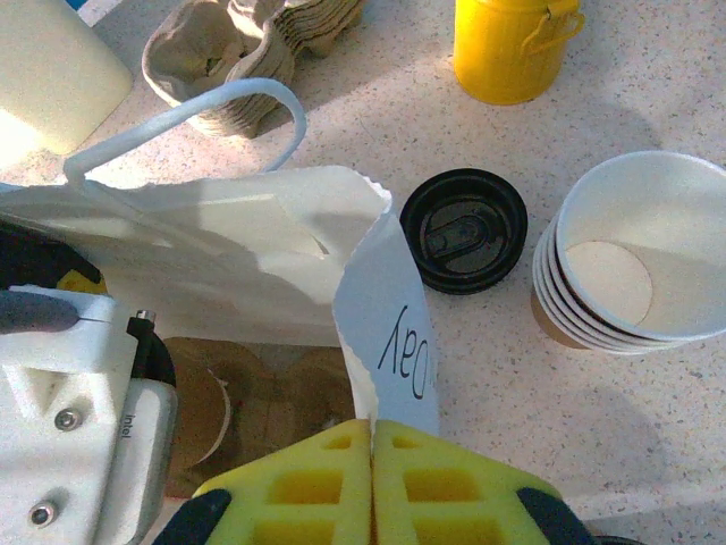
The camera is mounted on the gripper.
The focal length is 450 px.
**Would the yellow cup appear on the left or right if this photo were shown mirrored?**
Left

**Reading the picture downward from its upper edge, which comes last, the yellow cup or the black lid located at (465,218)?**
The black lid

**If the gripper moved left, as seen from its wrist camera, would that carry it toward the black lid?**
No

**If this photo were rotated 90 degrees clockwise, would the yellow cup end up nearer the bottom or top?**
Bottom

